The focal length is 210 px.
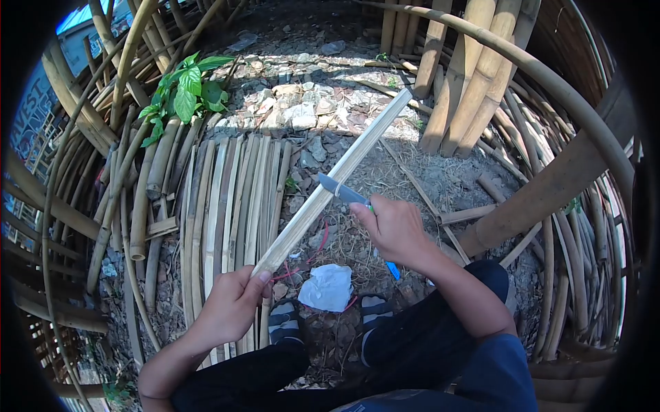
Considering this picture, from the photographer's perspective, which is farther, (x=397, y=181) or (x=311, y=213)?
(x=397, y=181)

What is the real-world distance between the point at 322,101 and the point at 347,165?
0.820 m

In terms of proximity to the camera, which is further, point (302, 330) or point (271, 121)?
point (271, 121)

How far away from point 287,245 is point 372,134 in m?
0.193

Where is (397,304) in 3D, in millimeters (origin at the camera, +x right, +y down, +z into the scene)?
(238, 313, 632)

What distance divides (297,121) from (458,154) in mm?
775

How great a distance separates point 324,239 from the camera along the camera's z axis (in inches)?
27.85

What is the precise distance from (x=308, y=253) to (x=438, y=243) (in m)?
0.436

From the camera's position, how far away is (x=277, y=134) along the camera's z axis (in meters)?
0.924

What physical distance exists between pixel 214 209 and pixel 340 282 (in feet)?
1.632

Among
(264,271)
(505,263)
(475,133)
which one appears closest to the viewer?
(264,271)

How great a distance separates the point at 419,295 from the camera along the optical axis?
0.621 m

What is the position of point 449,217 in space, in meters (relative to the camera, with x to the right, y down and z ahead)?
(0.407, 0.020, 0.616)

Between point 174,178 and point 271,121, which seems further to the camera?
point 271,121

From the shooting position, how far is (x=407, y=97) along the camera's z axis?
292 mm

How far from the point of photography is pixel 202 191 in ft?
2.268

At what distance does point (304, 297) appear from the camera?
2.039ft

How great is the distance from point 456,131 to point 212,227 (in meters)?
0.995

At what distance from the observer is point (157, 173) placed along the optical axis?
0.658 metres

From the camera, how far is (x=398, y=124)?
0.939 m

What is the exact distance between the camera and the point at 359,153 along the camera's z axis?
0.930 feet

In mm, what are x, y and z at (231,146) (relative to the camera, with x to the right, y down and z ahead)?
(-384, -260, 767)

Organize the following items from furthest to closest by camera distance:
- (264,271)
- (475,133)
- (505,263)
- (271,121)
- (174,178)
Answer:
(271,121) > (174,178) > (475,133) > (505,263) > (264,271)
